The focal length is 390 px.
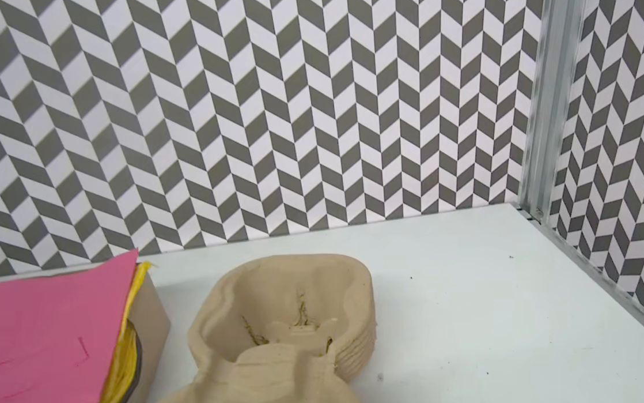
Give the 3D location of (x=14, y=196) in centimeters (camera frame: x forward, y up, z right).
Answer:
(45.5, 0.0, -31.3)

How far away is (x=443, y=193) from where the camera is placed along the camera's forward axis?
0.511m

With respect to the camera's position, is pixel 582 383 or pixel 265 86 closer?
pixel 582 383

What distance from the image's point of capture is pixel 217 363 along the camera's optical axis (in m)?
0.190

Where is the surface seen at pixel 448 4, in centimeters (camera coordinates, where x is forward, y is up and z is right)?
(43.9, 19.8, 14.2)

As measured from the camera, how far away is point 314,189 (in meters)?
0.489

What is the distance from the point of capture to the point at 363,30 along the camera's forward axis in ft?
1.442

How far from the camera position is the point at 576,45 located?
1.452 ft

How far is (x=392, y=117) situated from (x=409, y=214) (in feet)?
0.401

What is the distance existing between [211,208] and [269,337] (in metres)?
0.252

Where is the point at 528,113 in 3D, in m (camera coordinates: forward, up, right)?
(0.488, 0.106, 0.270)

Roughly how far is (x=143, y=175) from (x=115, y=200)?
0.042 m

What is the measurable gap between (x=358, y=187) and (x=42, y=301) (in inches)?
12.84

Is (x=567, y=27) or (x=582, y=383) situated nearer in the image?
(x=582, y=383)

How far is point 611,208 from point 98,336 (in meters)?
0.487

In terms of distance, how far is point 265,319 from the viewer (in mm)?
271

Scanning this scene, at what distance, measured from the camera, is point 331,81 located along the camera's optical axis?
45.2cm

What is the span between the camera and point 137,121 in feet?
1.462

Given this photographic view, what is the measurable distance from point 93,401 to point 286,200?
0.314 metres

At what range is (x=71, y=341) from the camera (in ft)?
0.787
